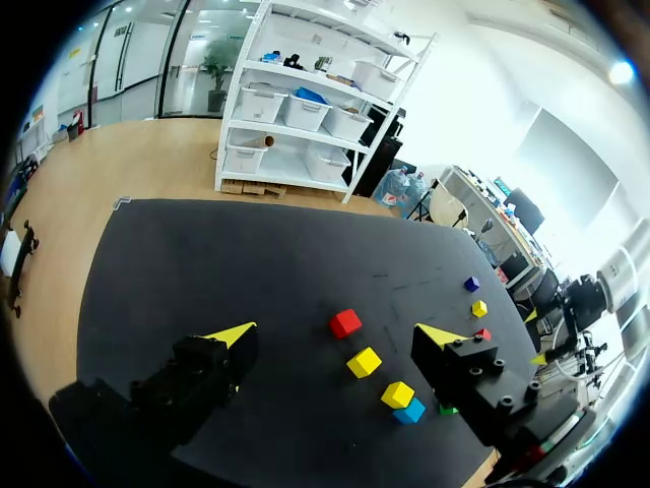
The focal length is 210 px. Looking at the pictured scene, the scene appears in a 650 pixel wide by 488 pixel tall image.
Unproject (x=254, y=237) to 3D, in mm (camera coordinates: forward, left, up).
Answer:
(349, 138, 19)

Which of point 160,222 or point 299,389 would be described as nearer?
point 299,389

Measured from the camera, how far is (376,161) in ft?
5.779

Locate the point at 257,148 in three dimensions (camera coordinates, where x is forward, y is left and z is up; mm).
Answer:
(1230, 507, 651)

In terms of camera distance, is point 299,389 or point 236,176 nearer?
point 299,389

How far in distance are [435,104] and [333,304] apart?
2.611 metres

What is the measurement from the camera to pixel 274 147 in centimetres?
171.9

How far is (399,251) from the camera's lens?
497 mm

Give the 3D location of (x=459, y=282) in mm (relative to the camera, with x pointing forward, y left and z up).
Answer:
(529, -354, -96)

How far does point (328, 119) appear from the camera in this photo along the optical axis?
1382 mm

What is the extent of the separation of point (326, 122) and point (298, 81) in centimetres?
41.9

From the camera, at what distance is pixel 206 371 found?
0.181 feet

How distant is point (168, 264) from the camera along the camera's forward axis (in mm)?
242

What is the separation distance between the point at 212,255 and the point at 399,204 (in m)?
2.100

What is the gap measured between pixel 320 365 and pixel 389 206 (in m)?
2.099

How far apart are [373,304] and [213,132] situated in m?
2.558

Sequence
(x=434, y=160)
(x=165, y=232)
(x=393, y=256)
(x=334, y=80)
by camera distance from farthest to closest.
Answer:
1. (x=434, y=160)
2. (x=334, y=80)
3. (x=393, y=256)
4. (x=165, y=232)

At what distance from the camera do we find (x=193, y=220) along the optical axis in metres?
0.313

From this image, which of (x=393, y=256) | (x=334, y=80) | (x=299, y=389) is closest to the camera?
(x=299, y=389)

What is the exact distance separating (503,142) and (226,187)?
373.1 centimetres

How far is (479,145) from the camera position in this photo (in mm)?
2307

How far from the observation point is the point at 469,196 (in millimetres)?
2656

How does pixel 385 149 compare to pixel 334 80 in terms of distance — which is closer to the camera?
pixel 334 80
